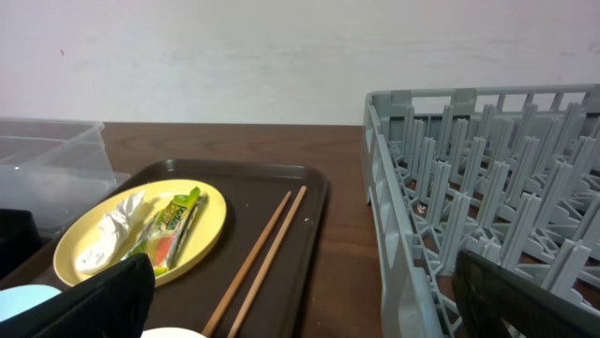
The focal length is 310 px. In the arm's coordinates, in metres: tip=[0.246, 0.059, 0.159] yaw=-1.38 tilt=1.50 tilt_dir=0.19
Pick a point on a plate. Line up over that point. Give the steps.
Plate: at (141, 231)
Going straight down, the gripper lands: below the image
Error right in the image ≈ -0.199 m
Error up in the image ≈ 0.209 m
Image right, in the arm's axes = (cos(yaw), sin(yaw)) = (cos(-1.38), sin(-1.38)) = (0.190, -0.982)
Image up, in the arm's axes = (-sin(yaw), cos(yaw)) = (0.982, 0.190)
Move = error right * image right + error up * image up = -0.199 * (0.190, -0.982) + 0.209 * (0.982, 0.190) = (0.167, 0.235) m
Target = tip + move = (0.246, 0.059) + (0.167, 0.235) = (0.413, 0.294) m
Distance to move = sqrt(0.167^2 + 0.235^2) = 0.288 m
Lined up already (within 0.02 m)? 0.288 >= 0.02, so no
